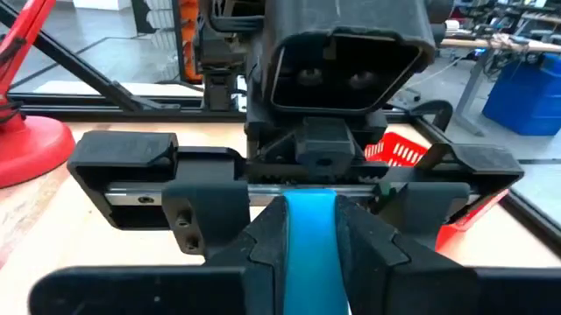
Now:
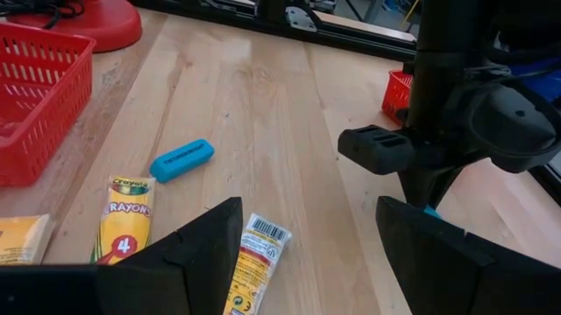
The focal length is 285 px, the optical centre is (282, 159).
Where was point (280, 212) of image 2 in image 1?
out of view
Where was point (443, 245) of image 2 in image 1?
on the gripper
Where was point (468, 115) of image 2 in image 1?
moved
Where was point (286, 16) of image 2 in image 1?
[233, 102]
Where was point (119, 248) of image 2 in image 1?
out of view
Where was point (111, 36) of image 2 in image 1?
[28, 165]
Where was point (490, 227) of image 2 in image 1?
out of view
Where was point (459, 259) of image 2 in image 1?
on the gripper
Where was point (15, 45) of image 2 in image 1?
out of view
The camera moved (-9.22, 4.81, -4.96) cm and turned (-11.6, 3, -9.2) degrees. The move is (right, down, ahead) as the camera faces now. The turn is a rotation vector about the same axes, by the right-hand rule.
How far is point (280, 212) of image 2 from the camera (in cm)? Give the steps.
In image 1: out of view, so can't triangulate
Depth ≈ 25.4 cm
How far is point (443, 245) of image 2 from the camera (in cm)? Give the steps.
In image 1: it moves with the camera, so can't triangulate
Depth ≈ 7.0 cm
